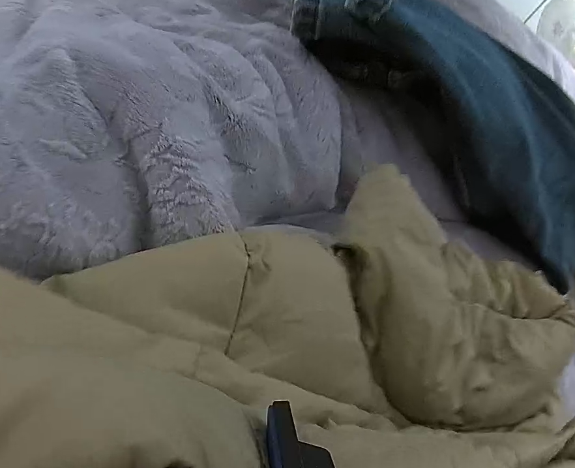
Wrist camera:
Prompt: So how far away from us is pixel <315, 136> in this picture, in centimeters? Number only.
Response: 26.6

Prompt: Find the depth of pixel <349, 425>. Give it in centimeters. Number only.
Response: 17.0

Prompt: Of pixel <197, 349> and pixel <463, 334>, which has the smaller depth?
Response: pixel <197, 349>

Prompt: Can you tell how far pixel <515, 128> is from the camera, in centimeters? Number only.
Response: 32.0

